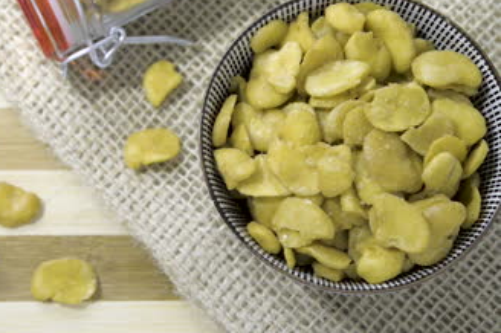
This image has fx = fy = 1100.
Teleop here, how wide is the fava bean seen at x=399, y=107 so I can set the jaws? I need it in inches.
Somewhere near 0.6 inches.
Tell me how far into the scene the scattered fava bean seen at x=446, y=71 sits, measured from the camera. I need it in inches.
Maybe 13.7 inches.
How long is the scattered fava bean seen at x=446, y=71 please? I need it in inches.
Roughly 0.9 inches.
